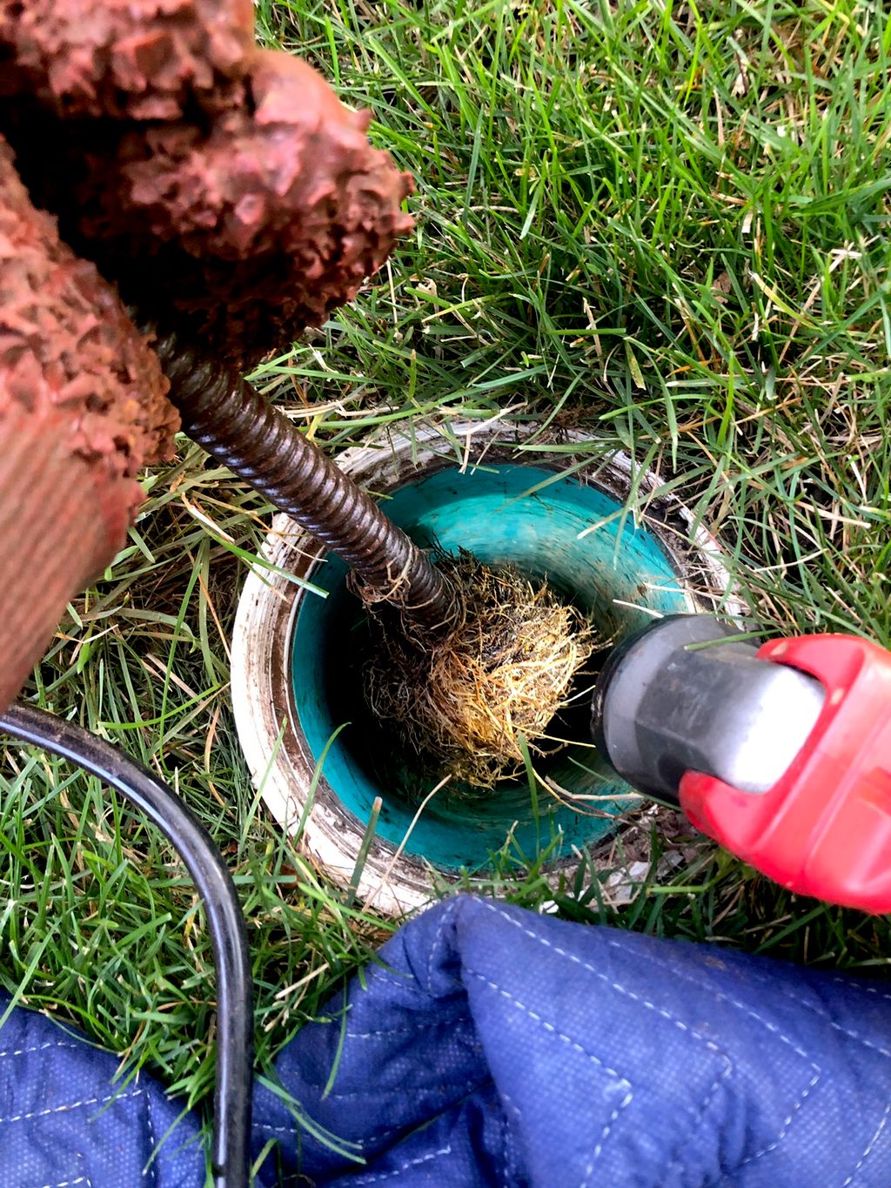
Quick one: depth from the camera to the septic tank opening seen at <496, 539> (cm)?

Around 31.3 cm

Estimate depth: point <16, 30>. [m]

Around 0.131 m

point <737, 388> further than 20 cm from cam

Yes

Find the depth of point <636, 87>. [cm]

Around 23.7 cm

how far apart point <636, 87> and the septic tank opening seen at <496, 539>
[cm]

Around 11.9 cm

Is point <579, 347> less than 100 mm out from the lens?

No

